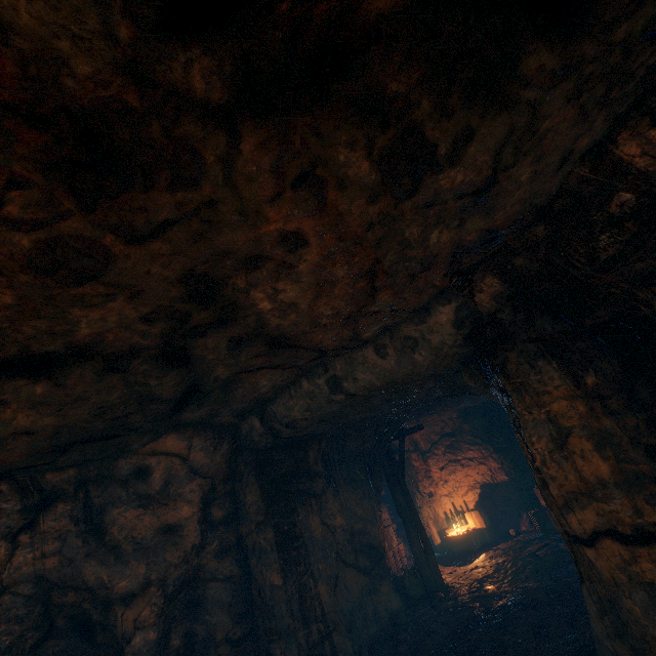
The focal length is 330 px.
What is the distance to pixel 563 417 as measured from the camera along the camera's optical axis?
13.3 feet

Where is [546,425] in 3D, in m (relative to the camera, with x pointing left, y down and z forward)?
(-2.82, 1.26, 4.23)

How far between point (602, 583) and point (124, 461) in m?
7.30

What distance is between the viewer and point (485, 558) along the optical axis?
33.0 feet

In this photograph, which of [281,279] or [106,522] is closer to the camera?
[281,279]

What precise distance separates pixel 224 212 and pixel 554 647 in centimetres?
779

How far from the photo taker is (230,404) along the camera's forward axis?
21.4 feet

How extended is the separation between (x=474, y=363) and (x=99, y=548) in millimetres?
7327

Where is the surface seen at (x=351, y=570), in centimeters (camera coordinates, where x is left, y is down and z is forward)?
(-56, 589, 797)

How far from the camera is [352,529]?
8438 millimetres

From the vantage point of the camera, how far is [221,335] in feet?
14.3

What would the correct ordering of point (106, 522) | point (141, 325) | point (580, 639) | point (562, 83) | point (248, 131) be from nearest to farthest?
1. point (248, 131)
2. point (562, 83)
3. point (141, 325)
4. point (580, 639)
5. point (106, 522)

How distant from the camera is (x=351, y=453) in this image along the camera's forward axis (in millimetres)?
9523

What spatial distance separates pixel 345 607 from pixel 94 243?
8316 mm

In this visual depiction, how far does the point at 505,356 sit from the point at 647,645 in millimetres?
3288

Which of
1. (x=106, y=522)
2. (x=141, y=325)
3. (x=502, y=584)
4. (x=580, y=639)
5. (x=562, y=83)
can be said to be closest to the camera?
(x=562, y=83)

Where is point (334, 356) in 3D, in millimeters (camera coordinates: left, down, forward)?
(-125, 530, 6168)

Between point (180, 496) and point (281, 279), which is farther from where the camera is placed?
point (180, 496)

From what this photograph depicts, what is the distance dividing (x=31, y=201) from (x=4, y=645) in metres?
7.29

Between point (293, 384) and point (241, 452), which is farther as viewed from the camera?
point (241, 452)

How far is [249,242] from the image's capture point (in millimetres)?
3066

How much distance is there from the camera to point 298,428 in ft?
23.6

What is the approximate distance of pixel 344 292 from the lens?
4.37 meters
